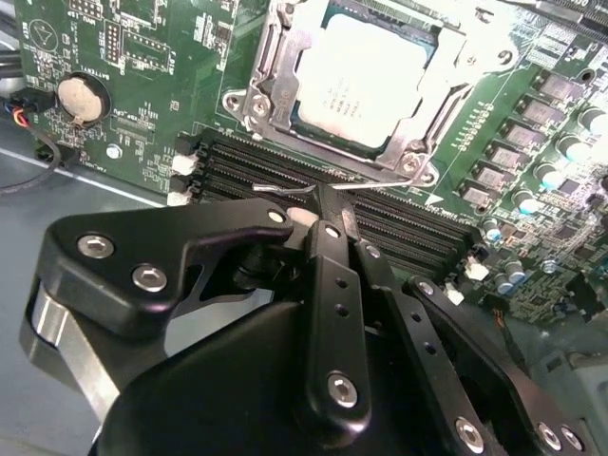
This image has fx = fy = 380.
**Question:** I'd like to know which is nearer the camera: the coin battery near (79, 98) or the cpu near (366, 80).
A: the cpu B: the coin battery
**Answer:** A

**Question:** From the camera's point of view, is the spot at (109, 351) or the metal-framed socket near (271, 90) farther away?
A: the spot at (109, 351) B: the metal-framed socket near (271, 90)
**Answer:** B

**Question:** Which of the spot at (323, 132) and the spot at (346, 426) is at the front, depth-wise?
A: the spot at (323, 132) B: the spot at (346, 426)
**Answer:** B

